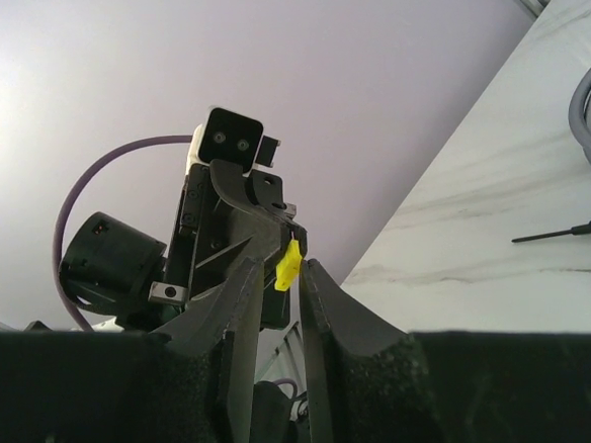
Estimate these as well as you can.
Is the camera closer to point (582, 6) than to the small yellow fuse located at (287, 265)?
no
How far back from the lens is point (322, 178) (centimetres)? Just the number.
72.5
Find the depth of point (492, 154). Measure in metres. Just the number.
0.563
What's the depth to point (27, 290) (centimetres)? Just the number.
70.4
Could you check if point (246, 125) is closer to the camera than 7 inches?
no
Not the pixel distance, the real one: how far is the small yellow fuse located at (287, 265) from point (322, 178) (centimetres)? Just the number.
58.3
